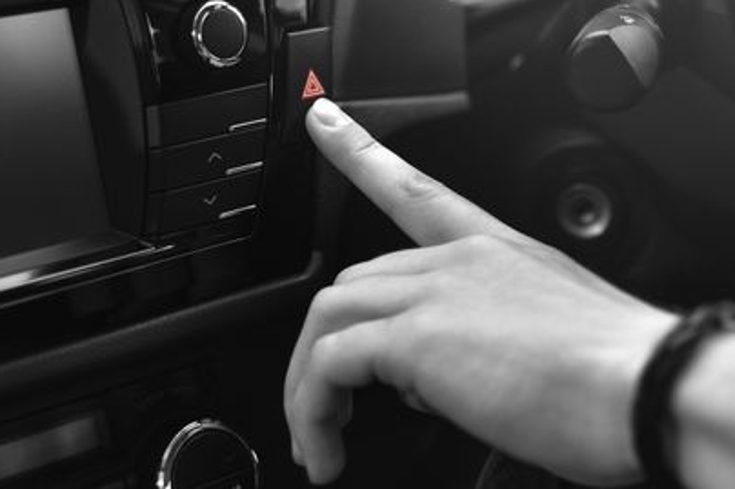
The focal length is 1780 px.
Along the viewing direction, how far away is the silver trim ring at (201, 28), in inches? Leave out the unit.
25.6
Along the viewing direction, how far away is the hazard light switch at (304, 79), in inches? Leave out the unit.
27.3
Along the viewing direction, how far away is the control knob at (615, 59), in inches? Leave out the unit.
28.8
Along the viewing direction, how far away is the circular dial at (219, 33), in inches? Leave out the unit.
25.8
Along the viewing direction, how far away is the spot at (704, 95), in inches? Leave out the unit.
33.2
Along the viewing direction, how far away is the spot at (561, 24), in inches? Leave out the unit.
31.5
